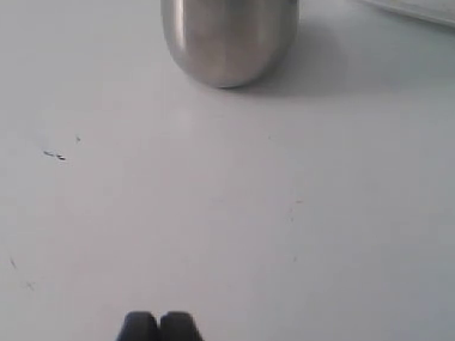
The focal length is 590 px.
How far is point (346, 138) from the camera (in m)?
0.308
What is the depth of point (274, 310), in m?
0.243
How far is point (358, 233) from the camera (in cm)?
26.5
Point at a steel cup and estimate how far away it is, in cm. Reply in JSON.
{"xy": [231, 12], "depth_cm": 29.1}
